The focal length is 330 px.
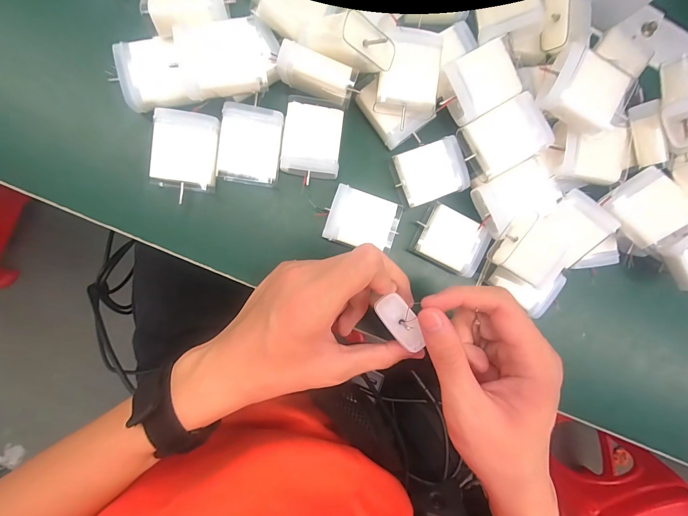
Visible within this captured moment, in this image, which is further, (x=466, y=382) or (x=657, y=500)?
(x=657, y=500)

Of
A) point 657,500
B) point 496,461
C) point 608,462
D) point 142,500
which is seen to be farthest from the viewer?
point 608,462

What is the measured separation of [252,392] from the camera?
8.21 inches

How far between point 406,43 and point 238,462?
31.9 cm

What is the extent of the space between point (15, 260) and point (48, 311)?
169mm

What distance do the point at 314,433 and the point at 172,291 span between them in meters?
0.22

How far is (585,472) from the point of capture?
105.5cm

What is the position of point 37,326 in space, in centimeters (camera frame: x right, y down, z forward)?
(-85.6, 19.2, 92.5)

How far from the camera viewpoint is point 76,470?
0.717ft

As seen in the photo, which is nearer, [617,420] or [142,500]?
[142,500]

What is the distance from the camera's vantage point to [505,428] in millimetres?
183

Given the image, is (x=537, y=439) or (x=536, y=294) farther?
(x=536, y=294)

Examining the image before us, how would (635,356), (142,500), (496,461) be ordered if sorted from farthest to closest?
(635,356)
(142,500)
(496,461)

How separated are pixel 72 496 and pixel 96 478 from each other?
0.051 ft

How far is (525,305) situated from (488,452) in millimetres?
118

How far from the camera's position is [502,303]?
19.0cm

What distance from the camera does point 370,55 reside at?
0.21 m

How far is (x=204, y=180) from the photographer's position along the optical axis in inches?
9.14

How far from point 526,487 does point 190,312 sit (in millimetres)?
339

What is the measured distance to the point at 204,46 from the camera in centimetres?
21.0

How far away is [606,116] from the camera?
0.711 feet

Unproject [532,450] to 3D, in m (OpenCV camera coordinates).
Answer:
(0.110, 0.112, 0.187)

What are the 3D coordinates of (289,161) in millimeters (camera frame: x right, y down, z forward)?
(-38, -68, 235)
